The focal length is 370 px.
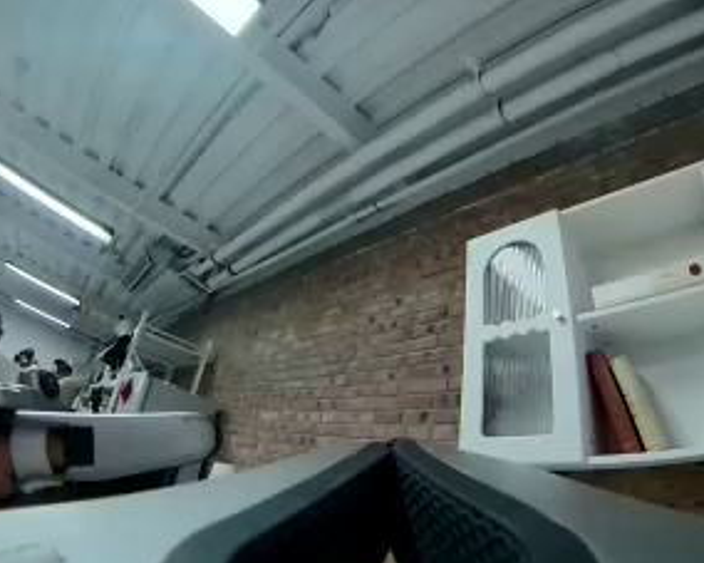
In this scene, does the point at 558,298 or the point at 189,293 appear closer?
the point at 558,298

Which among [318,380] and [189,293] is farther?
[189,293]

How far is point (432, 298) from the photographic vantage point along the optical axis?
161.7 centimetres

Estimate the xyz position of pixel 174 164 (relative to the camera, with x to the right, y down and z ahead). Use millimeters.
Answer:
(-1350, -860, 2657)

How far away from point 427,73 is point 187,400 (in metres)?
2.500

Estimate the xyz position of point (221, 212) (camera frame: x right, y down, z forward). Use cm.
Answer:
(-110.7, -57.7, 309.2)

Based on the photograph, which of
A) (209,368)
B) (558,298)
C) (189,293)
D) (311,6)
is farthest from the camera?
(189,293)

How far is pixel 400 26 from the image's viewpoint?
1.483 m

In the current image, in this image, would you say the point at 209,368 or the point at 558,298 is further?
the point at 209,368

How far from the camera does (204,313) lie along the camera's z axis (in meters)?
3.926

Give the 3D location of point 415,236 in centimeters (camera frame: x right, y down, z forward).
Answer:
(32.5, -23.2, 190.5)

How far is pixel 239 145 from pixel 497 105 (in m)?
1.700

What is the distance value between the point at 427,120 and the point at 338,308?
1141 millimetres

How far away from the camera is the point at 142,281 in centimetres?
396.7

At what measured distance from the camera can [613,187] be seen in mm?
1142

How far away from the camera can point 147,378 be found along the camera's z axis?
2305mm

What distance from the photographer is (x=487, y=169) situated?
5.540ft

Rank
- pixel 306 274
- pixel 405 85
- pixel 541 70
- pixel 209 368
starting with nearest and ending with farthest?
pixel 541 70 < pixel 405 85 < pixel 306 274 < pixel 209 368

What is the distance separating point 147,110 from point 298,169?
1099 mm

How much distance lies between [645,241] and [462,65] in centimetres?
120.6

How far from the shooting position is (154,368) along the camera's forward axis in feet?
10.948

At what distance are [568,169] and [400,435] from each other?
1.275 m

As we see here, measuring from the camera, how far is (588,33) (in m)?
0.947
